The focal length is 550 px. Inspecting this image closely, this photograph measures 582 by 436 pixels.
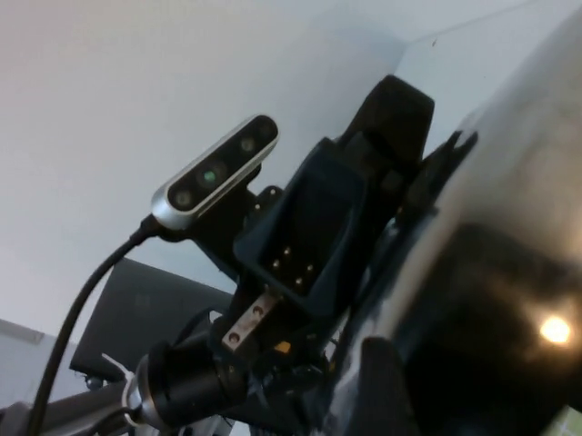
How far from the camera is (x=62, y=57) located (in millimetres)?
988

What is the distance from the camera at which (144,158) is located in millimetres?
1067

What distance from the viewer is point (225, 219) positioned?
0.300 m

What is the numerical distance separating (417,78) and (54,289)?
81.8 centimetres

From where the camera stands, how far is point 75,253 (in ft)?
3.548

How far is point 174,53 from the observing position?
103.5 cm

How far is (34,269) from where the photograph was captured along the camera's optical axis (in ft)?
3.529

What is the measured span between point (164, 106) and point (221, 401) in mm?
791

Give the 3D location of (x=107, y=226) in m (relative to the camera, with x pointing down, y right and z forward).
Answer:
(-0.007, -0.354, 1.081)

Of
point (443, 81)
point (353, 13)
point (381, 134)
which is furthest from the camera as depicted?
point (353, 13)

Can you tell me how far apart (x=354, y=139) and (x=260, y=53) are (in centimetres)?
89.9

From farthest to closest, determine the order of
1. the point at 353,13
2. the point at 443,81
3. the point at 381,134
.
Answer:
the point at 353,13
the point at 443,81
the point at 381,134

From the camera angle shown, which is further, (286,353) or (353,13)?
(353,13)

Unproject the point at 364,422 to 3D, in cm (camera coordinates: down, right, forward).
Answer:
(2.9, 1.1, 8.3)

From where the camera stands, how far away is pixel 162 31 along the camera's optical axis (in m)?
1.019

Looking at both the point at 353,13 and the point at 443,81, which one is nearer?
the point at 443,81

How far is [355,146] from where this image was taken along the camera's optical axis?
236 mm

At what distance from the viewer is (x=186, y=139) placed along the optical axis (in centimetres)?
108.2

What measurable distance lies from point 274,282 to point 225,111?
2.974 ft

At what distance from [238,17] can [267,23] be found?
2.25 inches

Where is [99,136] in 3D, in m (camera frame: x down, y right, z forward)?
(-0.175, -0.354, 1.037)

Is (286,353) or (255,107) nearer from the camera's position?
(286,353)

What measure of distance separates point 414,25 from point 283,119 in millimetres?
307
